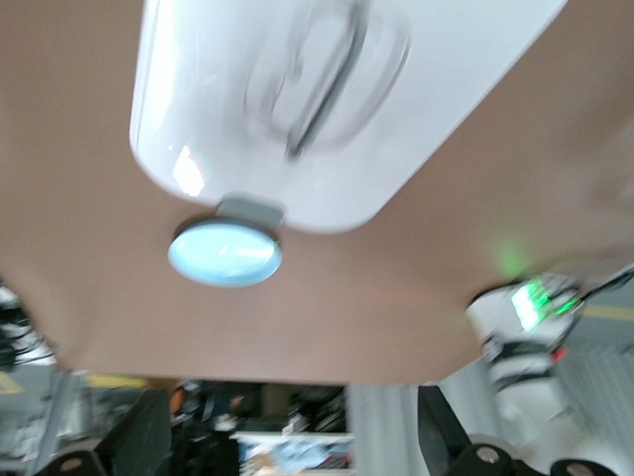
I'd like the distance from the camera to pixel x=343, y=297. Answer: 90.9 cm
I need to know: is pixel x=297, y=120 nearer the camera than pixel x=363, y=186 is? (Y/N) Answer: Y
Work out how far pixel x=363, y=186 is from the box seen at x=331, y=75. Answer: 12.2 cm
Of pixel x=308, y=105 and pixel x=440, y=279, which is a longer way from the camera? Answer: pixel x=440, y=279
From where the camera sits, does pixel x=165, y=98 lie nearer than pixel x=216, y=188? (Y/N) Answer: Y
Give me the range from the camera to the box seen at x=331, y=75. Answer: 29.9 cm
